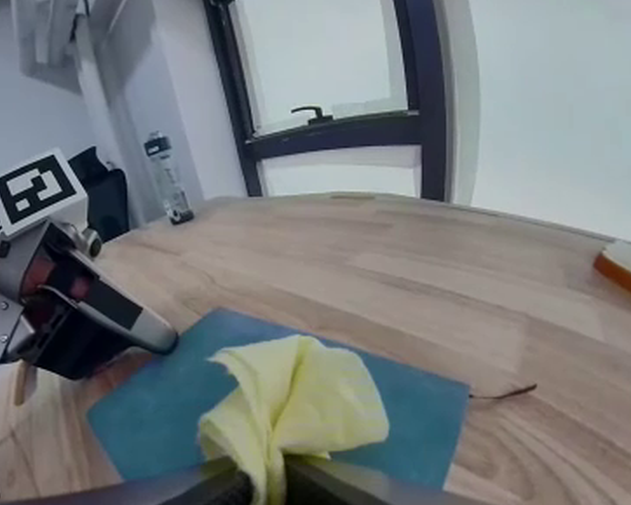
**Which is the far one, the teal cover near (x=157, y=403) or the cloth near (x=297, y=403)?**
Probably the teal cover.

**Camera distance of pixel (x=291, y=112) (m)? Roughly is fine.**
Maybe 1.13 m.

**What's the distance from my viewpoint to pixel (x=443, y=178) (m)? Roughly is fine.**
0.80 m from the camera.

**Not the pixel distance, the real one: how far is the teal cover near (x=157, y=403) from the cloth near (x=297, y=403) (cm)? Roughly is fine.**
I'd say 11 cm.

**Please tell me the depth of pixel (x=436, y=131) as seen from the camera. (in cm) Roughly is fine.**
Around 75 cm.

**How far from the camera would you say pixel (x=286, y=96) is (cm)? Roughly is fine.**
The depth is 115 cm.

